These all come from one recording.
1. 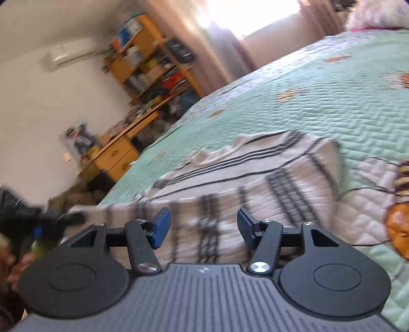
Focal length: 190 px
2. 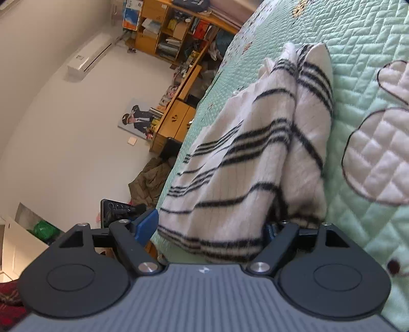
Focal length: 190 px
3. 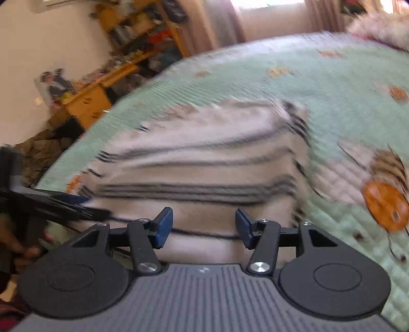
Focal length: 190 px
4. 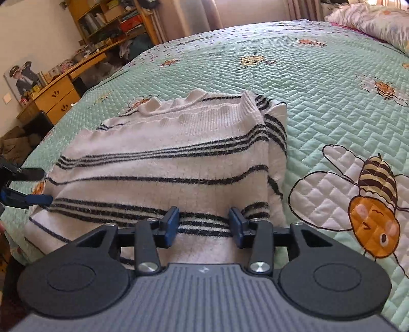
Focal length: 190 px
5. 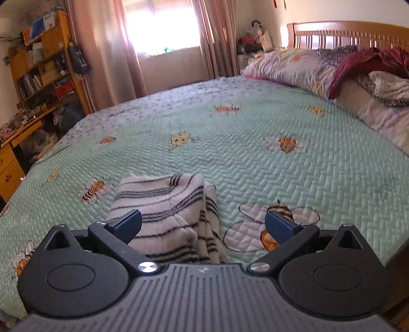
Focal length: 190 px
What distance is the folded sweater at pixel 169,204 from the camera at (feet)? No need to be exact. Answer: 1
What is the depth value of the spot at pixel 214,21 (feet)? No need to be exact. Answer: 6
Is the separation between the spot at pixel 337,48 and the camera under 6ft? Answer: Yep.
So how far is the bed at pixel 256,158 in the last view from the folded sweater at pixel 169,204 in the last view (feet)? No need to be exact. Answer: 1
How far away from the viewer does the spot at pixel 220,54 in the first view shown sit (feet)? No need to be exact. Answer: 7
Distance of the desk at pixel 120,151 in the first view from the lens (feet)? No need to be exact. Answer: 6
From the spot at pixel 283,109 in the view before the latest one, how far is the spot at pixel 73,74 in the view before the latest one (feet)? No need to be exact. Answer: 6
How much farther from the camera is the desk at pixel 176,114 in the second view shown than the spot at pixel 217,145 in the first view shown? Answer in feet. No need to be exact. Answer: 4
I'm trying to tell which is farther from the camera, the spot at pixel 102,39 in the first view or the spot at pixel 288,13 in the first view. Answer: spot at pixel 102,39 in the first view
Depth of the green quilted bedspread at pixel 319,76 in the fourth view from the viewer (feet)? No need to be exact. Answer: 1
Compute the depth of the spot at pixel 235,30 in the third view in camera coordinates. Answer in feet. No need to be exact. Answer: 6
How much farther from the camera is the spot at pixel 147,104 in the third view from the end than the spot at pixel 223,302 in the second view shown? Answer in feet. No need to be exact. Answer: 2
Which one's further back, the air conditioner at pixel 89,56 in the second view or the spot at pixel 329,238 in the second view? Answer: air conditioner at pixel 89,56 in the second view
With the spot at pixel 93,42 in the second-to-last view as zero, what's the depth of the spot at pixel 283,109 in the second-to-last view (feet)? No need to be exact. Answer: -5
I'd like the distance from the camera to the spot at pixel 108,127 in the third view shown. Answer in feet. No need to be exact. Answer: 2
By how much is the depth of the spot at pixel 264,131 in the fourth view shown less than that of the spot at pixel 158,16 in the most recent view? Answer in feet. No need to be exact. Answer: 6
